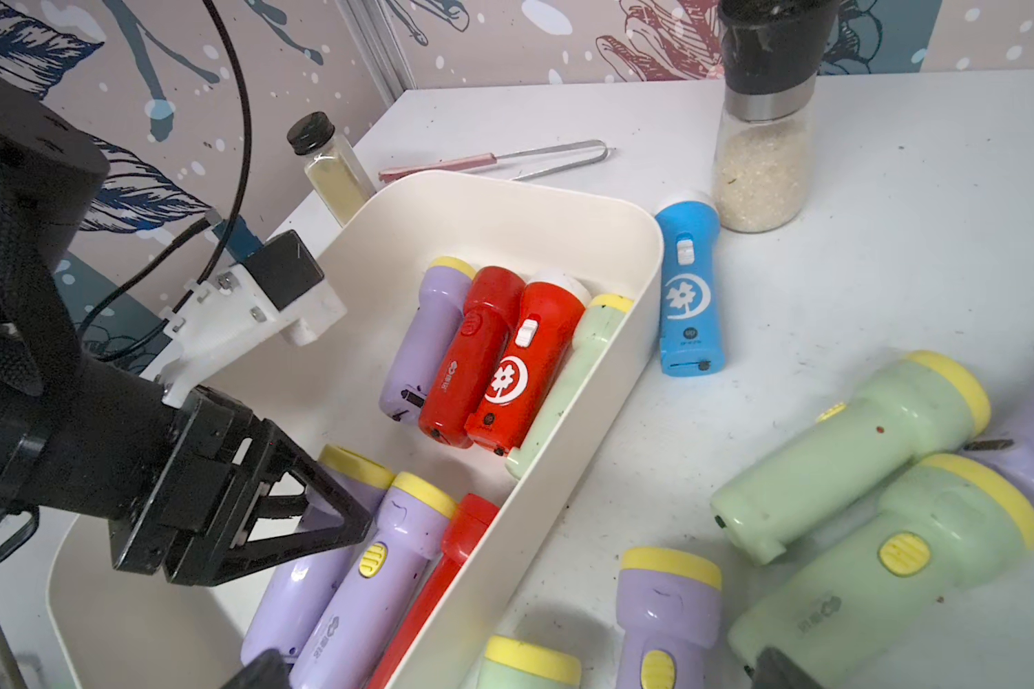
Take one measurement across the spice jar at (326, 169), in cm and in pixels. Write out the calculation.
Real span ≈ 4.8 cm
Endpoints: (310, 179), (354, 153)
Span in the image = sqrt((354 - 310)^2 + (179 - 153)^2) = 51 px
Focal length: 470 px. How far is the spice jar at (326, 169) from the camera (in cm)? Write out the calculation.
Distance = focal length * real span / span in the image = 470 * 4.8 / 51 = 44.2 cm
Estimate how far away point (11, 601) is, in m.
0.385
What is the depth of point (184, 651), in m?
0.277
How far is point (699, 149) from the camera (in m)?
0.405
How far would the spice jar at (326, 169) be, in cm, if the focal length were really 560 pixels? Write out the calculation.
Distance = focal length * real span / span in the image = 560 * 4.8 / 51 = 52.7 cm
